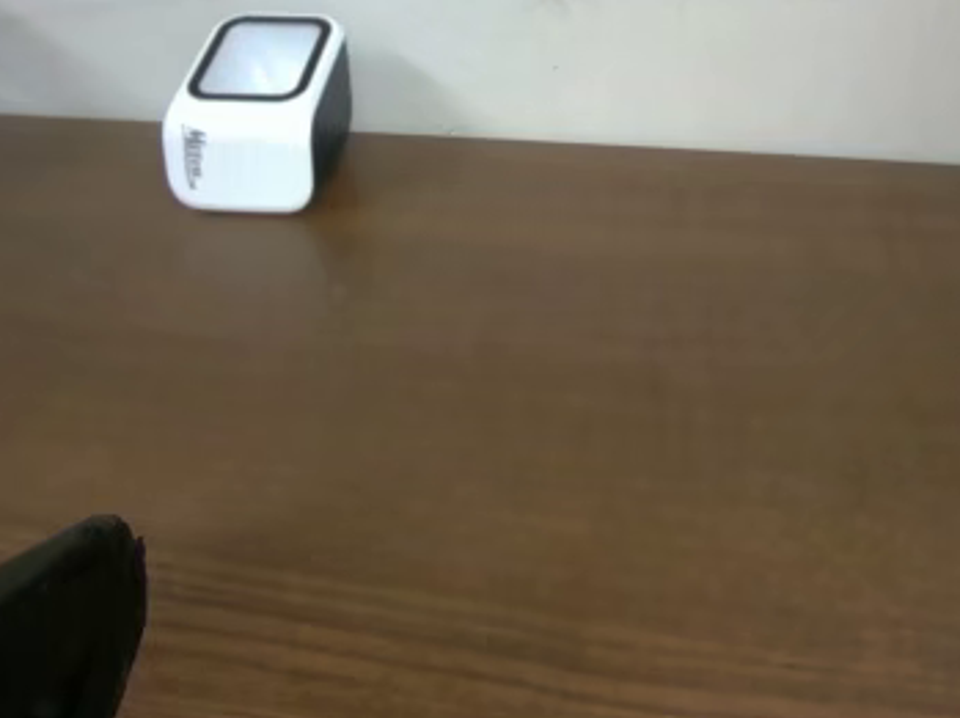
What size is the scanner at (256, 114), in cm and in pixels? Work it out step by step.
Physical span: about 11.4 cm
Edges: (166, 114), (350, 114)
Apparent span = 350 - 166 = 184 px
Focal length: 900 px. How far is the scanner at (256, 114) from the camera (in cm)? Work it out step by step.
Depth = focal length * physical span / apparent span = 900 * 11.4 / 184 = 55.8 cm
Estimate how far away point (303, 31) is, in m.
0.58
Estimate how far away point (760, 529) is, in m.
0.32
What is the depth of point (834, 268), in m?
0.48
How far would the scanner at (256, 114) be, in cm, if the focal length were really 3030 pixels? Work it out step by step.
Depth = focal length * physical span / apparent span = 3030 * 11.4 / 184 = 187.7 cm
